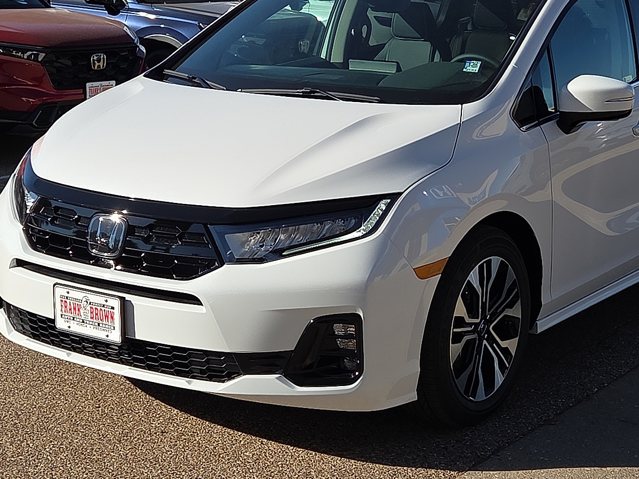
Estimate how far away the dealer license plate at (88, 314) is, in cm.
440.5
